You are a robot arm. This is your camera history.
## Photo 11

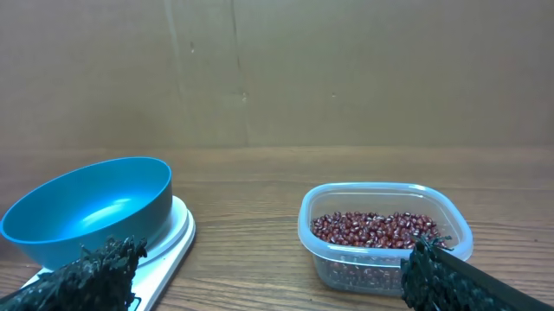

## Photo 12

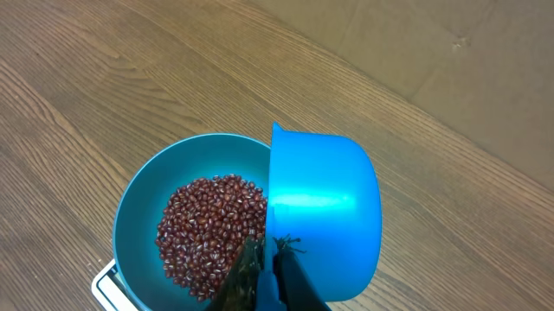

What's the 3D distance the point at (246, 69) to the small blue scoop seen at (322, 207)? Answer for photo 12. 392 mm.
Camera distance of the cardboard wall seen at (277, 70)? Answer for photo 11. 576 mm.
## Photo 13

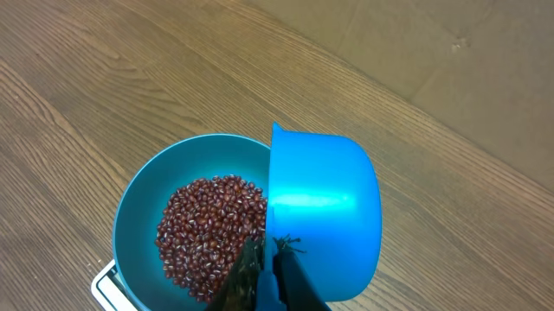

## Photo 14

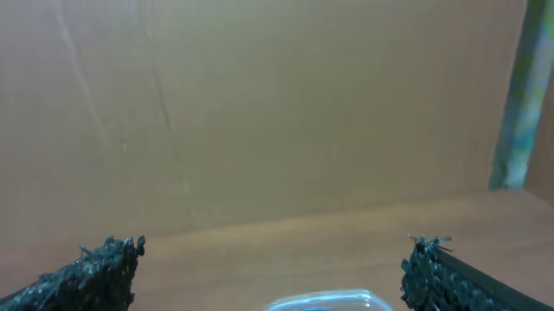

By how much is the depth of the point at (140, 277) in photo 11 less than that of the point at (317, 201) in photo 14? 317 mm.
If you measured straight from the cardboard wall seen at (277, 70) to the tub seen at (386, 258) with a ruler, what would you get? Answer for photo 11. 437 mm.
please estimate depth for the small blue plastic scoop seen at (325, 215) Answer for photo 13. 104 mm.
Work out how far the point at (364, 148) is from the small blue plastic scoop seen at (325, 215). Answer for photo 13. 327 mm.
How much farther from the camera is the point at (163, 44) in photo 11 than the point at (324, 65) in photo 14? 77 mm.
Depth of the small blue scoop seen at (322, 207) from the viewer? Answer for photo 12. 103 mm.
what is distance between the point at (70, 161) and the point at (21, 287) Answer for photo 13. 144 mm.
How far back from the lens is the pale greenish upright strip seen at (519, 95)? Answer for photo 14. 549 mm.
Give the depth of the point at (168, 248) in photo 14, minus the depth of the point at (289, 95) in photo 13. 136 mm.
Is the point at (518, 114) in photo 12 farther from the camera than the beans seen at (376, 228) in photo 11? Yep.
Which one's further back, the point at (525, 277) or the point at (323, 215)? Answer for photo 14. The point at (323, 215).
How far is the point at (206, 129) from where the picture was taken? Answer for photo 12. 397 mm.
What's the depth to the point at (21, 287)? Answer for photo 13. 289 mm.
